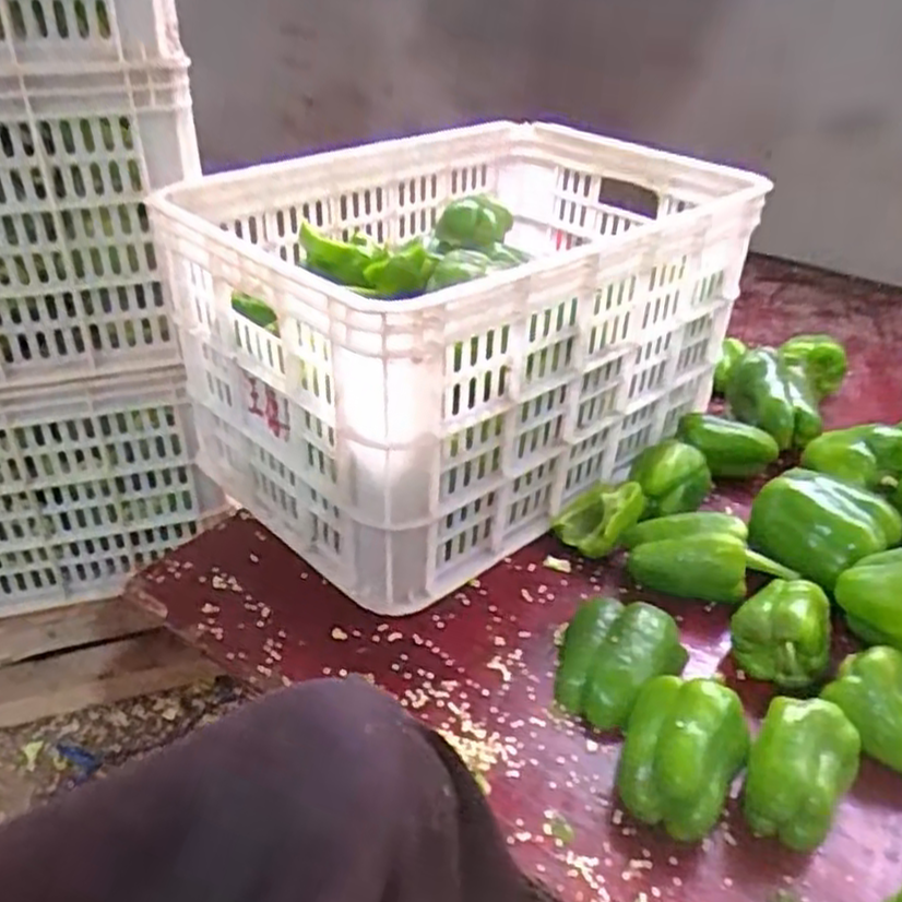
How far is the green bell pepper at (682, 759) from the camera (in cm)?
55.8
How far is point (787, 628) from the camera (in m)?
0.626
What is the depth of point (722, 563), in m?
0.691
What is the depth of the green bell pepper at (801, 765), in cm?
55.1
